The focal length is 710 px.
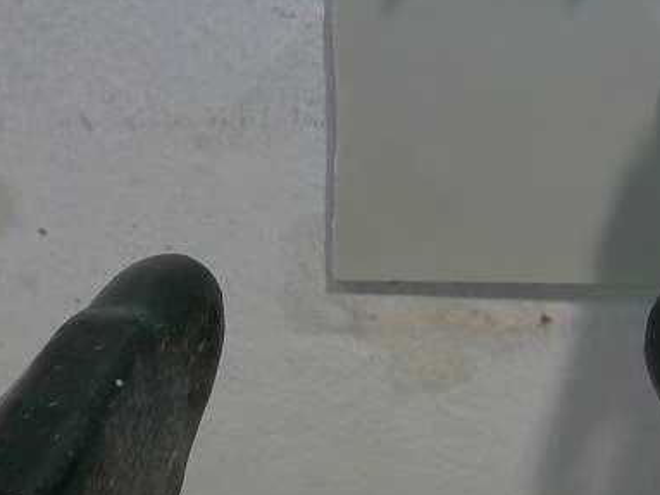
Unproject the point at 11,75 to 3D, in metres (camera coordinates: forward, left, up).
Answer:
(0.281, 0.122, 0.067)

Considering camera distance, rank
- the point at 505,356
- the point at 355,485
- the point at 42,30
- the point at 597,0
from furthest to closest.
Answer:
the point at 355,485
the point at 505,356
the point at 42,30
the point at 597,0

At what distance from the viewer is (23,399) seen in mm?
68

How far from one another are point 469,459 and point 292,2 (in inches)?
8.38

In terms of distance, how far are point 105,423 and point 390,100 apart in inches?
8.60

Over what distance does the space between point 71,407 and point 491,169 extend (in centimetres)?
22.8

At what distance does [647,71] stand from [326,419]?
0.199 m

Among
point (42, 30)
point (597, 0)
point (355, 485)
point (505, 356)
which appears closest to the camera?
point (597, 0)

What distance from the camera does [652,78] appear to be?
9.95 inches

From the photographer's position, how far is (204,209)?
29.2 cm

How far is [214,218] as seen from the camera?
0.293m

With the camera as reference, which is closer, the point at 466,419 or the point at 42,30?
the point at 42,30

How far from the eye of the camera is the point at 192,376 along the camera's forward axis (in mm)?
90

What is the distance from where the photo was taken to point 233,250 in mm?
297

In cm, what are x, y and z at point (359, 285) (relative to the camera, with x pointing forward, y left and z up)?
(29.6, -1.3, -1.6)

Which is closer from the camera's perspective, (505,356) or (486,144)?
(486,144)

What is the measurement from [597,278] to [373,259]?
93 millimetres

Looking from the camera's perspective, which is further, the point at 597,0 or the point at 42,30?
the point at 42,30

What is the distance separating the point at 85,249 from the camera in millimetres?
304

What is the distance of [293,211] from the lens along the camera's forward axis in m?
0.288

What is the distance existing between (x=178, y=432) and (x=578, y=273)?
0.231 m

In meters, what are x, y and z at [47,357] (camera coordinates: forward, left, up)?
(0.075, 0.029, -0.011)

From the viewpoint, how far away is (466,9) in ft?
0.830
